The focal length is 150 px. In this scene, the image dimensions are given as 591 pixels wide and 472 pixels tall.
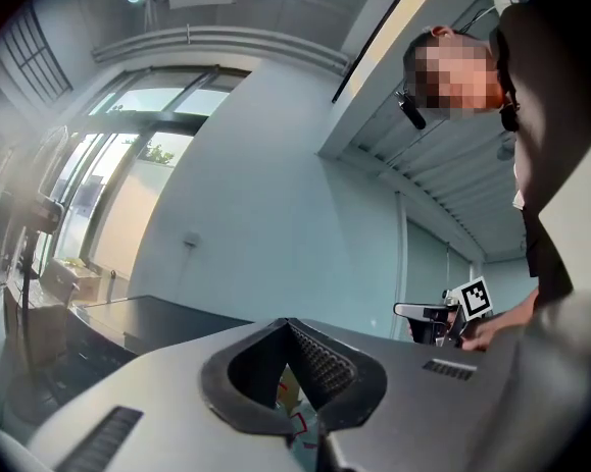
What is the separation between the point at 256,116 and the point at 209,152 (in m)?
0.680

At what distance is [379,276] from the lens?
1388mm

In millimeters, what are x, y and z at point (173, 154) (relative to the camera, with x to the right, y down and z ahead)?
(-1379, -959, 1346)

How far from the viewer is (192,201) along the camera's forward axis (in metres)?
0.993

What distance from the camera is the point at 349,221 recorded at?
1.401 metres

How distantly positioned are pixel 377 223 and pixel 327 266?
2.547ft

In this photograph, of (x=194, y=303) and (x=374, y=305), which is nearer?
(x=194, y=303)

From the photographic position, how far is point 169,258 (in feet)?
2.811

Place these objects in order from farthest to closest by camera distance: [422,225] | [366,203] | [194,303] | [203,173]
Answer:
[422,225], [366,203], [203,173], [194,303]

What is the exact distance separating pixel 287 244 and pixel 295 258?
0.125 m

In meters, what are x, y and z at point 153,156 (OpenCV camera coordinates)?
(-1.614, -0.951, 1.259)

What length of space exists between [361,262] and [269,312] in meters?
0.911

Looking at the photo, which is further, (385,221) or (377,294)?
(385,221)

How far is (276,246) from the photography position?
1.121 m

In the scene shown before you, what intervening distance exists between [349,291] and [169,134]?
8.854 feet

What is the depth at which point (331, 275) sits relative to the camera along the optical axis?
1.214 m

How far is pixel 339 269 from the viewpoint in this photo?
1.251 meters

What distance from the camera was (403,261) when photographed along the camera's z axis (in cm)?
154.3

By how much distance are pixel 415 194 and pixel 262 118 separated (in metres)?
2.124

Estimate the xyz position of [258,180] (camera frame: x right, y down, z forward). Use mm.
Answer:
(-296, -454, 1200)

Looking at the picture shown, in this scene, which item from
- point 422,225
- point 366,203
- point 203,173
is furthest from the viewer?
point 422,225

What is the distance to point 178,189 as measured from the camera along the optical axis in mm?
973

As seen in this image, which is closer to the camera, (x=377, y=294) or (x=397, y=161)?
(x=377, y=294)
